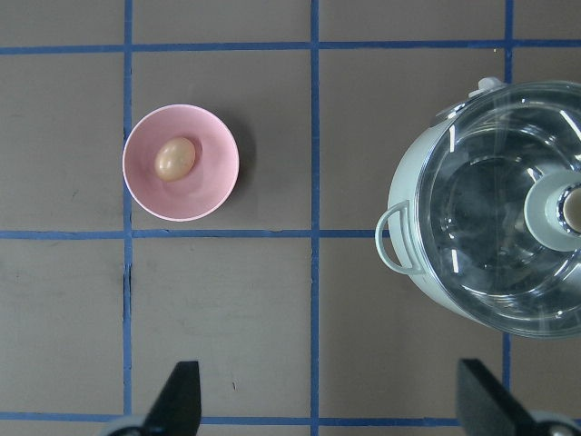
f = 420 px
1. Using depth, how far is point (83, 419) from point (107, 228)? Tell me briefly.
About 24.8 cm.
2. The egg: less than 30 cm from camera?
no
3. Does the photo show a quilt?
no
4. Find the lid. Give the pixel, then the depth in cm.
(490, 201), 48.4 cm
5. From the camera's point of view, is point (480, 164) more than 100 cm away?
no
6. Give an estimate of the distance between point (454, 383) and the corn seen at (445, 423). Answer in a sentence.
I can't see the corn here.
